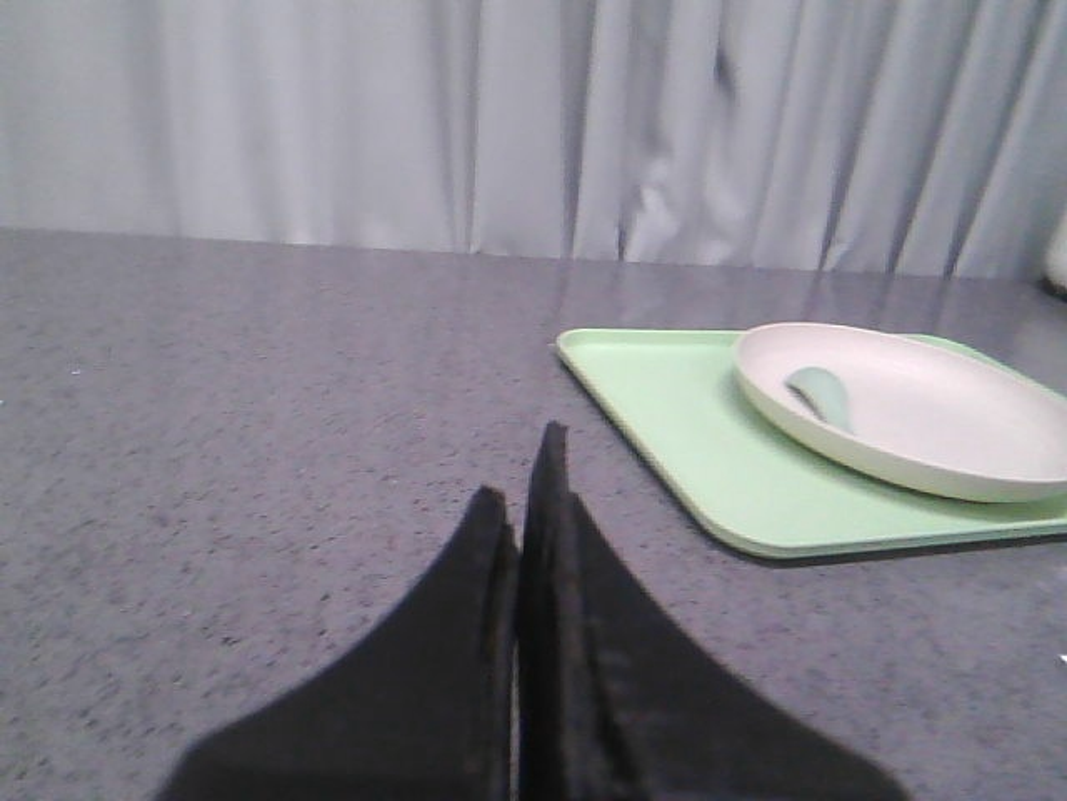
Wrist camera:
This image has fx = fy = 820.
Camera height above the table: 0.223 metres
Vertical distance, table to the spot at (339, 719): 0.172 metres
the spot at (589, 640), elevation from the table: 0.169 metres
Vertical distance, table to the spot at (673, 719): 0.173 metres
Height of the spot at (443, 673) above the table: 0.170 metres
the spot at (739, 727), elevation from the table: 0.174 metres
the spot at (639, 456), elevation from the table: 0.000 metres
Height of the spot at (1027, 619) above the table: 0.000 metres
